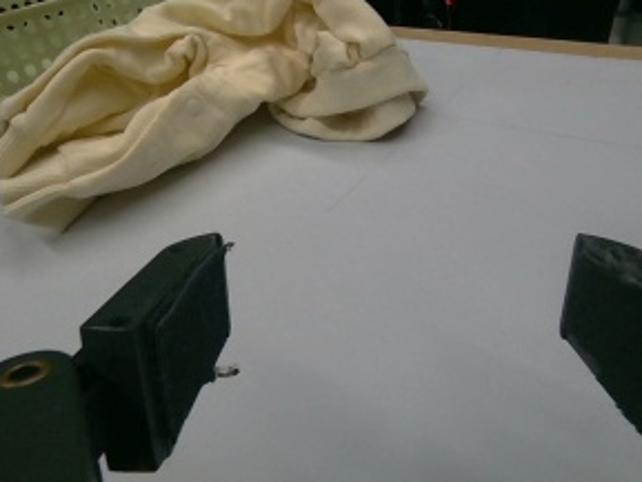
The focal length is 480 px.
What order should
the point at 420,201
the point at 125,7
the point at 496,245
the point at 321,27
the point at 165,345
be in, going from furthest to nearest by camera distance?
the point at 125,7 → the point at 321,27 → the point at 420,201 → the point at 496,245 → the point at 165,345

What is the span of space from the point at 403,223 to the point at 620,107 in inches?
7.55

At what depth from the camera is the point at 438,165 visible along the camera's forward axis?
287 mm

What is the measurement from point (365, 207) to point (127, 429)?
0.205 metres

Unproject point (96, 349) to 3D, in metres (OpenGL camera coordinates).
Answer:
(-0.030, -0.015, -0.068)

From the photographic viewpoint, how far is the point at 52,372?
0.065 m

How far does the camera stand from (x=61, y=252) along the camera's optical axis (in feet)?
0.888

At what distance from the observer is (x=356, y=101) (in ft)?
1.003

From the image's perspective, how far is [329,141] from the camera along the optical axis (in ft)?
1.084

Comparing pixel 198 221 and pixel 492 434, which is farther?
pixel 198 221

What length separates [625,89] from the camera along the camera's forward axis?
0.334m

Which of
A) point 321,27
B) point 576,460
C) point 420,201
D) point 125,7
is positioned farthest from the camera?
point 125,7

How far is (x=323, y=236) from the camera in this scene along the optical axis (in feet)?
0.816

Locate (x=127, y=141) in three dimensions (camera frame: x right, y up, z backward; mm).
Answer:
(-107, 56, -279)

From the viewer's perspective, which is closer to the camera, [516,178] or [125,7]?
[516,178]

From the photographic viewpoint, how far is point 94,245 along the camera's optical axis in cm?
27.1

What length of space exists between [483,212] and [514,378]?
103 millimetres

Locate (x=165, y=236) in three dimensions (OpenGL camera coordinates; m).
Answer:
(-0.083, 0.002, -0.268)

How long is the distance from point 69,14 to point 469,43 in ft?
1.194

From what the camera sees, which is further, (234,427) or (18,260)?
(18,260)

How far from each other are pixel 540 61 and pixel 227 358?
14.21 inches

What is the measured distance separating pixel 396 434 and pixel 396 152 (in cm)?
19.2

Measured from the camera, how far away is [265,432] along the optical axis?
0.168 metres
